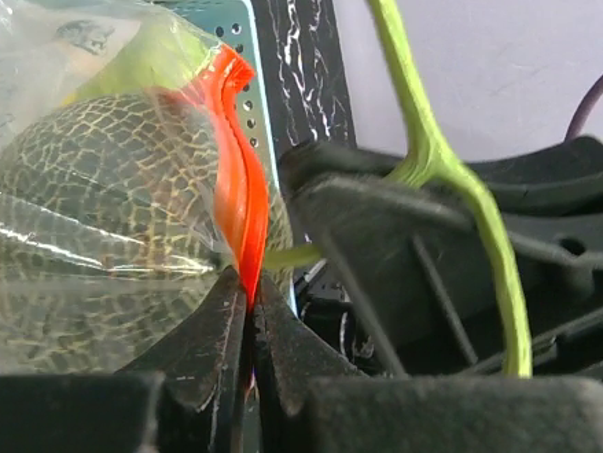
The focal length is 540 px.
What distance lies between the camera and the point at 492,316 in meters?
0.173

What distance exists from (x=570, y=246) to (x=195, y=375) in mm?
126

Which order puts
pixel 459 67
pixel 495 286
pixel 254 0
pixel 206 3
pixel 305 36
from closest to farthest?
pixel 495 286 → pixel 206 3 → pixel 254 0 → pixel 305 36 → pixel 459 67

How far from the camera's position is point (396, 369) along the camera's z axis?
163mm

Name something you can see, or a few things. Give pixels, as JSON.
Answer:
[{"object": "melon", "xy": [94, 196]}]

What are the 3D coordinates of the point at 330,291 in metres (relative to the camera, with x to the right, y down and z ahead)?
(0.034, 0.081, 0.680)

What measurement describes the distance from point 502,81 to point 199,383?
72.0 cm

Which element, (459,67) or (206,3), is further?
(459,67)

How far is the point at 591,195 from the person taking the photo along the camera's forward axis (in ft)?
0.606

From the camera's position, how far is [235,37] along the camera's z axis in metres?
0.409

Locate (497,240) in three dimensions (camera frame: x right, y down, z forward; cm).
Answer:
(5.1, 0.4, 14.6)

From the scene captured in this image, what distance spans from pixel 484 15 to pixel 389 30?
2.039 ft

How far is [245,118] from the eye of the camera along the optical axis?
0.431 m

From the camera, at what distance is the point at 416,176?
0.147 meters

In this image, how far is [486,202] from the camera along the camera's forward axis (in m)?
0.145

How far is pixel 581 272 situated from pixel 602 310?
1.5cm

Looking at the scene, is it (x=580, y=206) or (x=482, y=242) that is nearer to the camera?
(x=482, y=242)

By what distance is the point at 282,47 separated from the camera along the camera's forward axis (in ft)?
1.953
